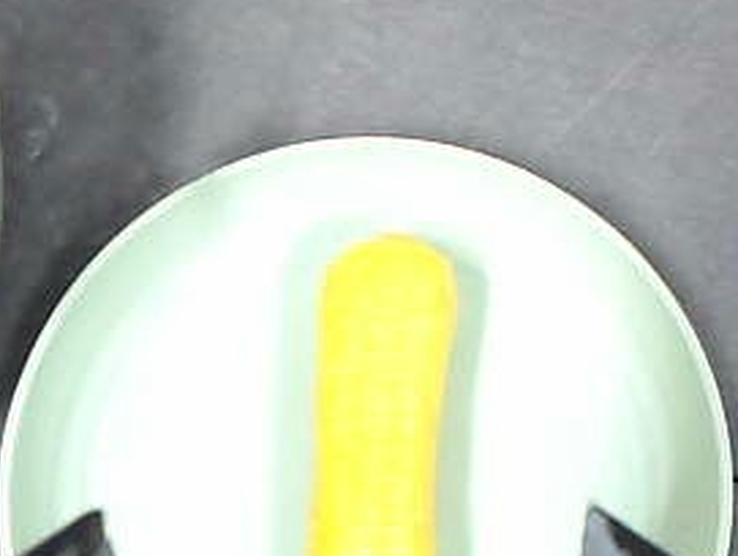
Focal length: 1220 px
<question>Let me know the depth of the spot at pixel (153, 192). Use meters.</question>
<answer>Maybe 0.396m.</answer>
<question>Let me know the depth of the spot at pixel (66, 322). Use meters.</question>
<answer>Maybe 0.354m.</answer>
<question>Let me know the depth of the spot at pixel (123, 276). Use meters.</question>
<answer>Maybe 0.362m.</answer>
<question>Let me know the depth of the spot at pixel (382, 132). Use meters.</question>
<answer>Maybe 0.400m.</answer>
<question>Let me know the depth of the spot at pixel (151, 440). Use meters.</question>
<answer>Maybe 0.360m.</answer>
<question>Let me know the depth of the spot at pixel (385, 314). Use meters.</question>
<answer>Maybe 0.333m.</answer>
